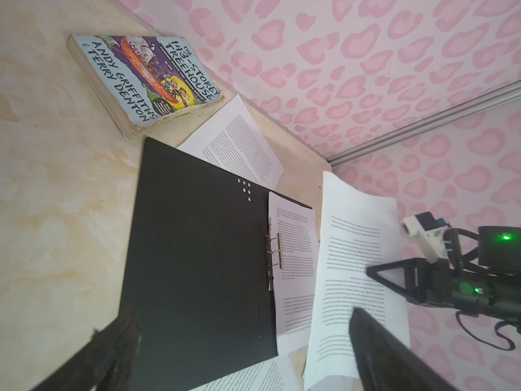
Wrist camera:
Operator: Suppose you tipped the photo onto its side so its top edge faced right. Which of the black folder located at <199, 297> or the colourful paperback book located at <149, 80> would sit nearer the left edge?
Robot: the black folder
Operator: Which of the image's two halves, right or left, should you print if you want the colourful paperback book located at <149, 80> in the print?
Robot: left
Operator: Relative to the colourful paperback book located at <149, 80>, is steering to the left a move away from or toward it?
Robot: toward
